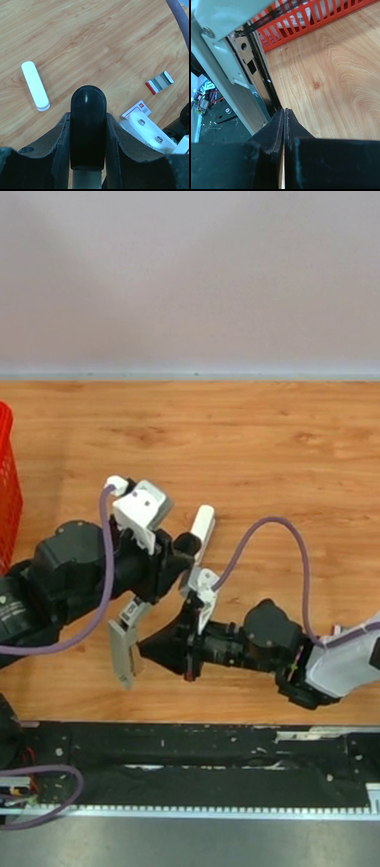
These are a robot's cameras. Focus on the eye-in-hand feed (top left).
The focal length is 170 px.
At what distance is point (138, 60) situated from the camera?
1.535 ft

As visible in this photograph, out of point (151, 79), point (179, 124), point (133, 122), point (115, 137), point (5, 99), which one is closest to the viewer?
point (115, 137)

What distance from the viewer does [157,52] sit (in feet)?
1.61

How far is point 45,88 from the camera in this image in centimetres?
39.3

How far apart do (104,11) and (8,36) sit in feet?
0.94

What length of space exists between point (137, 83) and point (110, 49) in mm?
120

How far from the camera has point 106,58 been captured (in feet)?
1.49

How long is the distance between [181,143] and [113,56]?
367 mm

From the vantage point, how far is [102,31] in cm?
48.5

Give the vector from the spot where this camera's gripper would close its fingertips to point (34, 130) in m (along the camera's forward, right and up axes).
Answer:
(0.206, -0.122, -0.056)

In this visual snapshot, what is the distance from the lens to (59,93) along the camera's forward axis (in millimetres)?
395

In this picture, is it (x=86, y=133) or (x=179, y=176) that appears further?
(x=86, y=133)

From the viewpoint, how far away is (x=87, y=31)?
476 millimetres

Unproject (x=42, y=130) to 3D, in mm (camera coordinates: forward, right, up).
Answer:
(358, -111, -76)

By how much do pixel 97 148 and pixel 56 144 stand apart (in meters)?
0.05

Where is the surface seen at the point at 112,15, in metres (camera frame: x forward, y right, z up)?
(0.516, 0.055, 0.240)

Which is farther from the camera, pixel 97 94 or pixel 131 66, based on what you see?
pixel 131 66

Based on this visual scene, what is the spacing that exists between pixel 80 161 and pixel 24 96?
0.30 m

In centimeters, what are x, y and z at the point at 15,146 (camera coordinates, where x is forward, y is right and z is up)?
(33.7, -16.0, -10.5)

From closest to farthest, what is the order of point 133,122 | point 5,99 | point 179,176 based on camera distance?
point 179,176 → point 133,122 → point 5,99

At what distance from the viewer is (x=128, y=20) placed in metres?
0.52

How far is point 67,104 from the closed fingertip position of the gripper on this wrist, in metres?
0.24

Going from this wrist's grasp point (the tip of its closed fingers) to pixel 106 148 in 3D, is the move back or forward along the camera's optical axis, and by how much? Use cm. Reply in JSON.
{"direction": "back", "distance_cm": 3.1}

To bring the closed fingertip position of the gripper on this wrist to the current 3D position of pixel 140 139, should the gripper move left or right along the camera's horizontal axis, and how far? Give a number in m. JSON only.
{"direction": "right", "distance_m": 0.042}

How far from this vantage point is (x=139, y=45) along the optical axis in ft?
1.60

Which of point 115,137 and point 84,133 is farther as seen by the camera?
point 84,133

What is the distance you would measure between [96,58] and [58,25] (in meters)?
0.14
